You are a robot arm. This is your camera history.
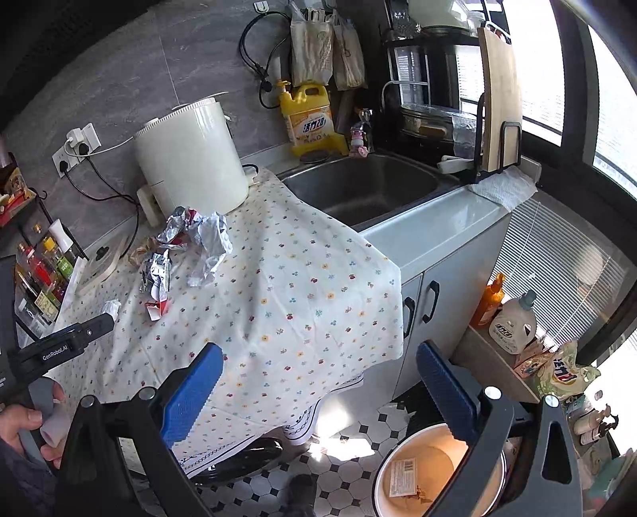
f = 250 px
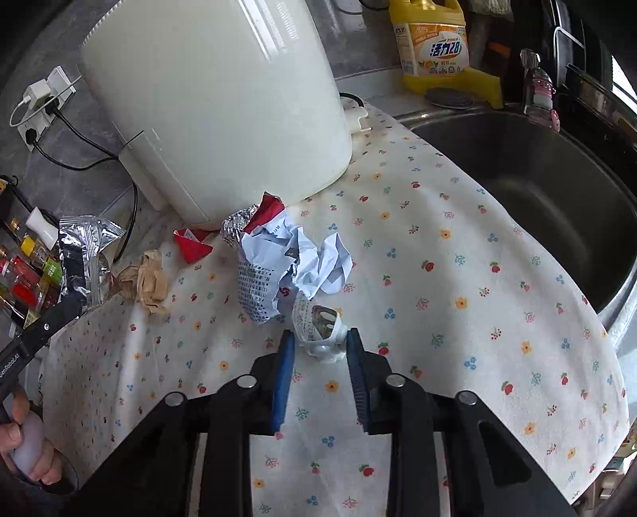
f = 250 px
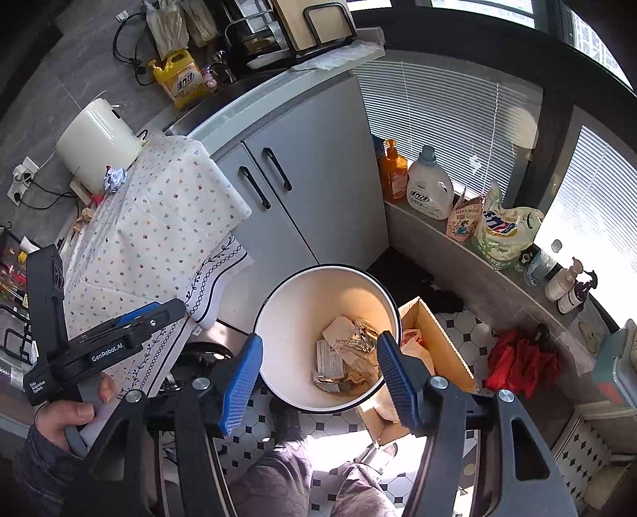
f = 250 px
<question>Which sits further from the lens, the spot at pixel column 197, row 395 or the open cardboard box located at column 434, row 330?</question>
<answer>The open cardboard box located at column 434, row 330.</answer>
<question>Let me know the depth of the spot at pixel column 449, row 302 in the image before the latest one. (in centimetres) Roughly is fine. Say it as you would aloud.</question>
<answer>Twelve centimetres.</answer>
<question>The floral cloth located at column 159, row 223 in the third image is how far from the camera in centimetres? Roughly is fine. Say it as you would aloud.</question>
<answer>Thirty-five centimetres.</answer>
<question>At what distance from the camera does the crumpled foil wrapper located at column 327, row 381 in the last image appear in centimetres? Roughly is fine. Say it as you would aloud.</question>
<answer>Fifty-three centimetres.</answer>
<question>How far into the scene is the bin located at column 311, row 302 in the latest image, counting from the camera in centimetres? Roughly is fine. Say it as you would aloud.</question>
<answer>Forty-nine centimetres.</answer>
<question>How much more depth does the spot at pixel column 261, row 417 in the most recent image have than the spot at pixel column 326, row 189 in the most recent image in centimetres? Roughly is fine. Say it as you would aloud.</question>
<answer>Thirty-six centimetres.</answer>
